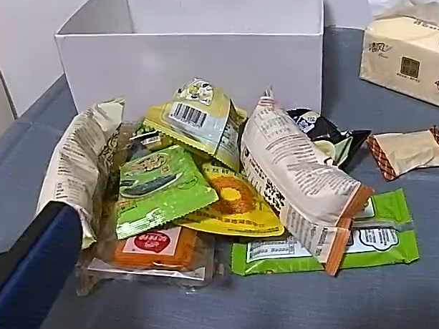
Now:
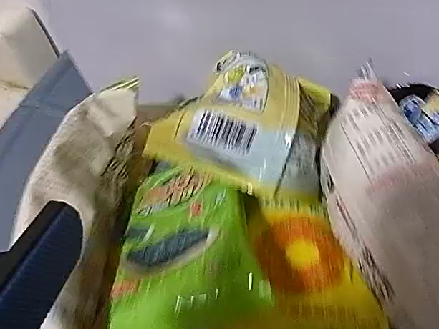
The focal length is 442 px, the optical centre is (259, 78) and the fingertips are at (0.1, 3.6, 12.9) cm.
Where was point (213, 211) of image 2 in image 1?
[178, 166]
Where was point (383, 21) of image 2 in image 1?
[279, 67]
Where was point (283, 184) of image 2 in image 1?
[220, 148]
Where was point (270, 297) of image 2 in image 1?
[213, 212]
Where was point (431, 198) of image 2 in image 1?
[302, 149]
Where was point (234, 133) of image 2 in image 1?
[194, 116]
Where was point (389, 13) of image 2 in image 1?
[282, 62]
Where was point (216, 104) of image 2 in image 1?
[184, 101]
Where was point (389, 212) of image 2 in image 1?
[279, 156]
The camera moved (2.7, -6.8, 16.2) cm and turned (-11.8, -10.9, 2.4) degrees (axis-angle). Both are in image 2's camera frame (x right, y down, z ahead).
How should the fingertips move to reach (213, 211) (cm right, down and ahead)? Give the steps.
In image 1: (178, 166)
Lens distortion: small
With the camera's turn undone = (178, 166) rotated by (11.8, 10.9, -2.4) degrees = (266, 74)
Shift in y = 74 - 211 = -137 px
Pixels from centre = 74 - 78 = -4 px
Depth = (focal length * move down - pixels from centre * move ahead) / shift = (442 * (-6.8) - (-4) * 16.2) / (-137) = (-3005.6 - (-64.8)) / (-137) = -2940.8 / (-137) = 21.5 cm
Right of the camera ~ -2.3 cm
Down from the camera ~ 6.7 cm
From the fingertips = (right, down, depth) - fingertips = (-2.3, 6.7, 21.5) - (0.1, 3.6, 12.9) = (-2.4, 3.1, 8.6) cm
Would closing now pinch that exact spot? no
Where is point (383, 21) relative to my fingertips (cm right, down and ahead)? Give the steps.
In image 1: (279, 67)
Lens distortion: small
With the camera's turn undone = (279, 67) rotated by (11.8, 10.9, -2.4) degrees = (365, -30)
Shift in y = -30 - 21 = -51 px
Pixels from centre = -30 - 78 = -108 px
Depth = (focal length * move down - pixels from centre * move ahead) / shift = (442 * (-6.8) - (-108) * 16.2) / (-51) = (-3005.6 - (-1749.6)) / (-51) = -1256 / (-51) = 24.6 cm
Right of the camera ~ 7.1 cm
Down from the camera ~ -3.3 cm
From the fingertips = (right, down, depth) - fingertips = (7.1, -3.3, 24.6) - (0.1, 3.6, 12.9) = (7.0, -6.9, 11.7) cm
Would closing now pinch that exact spot? no
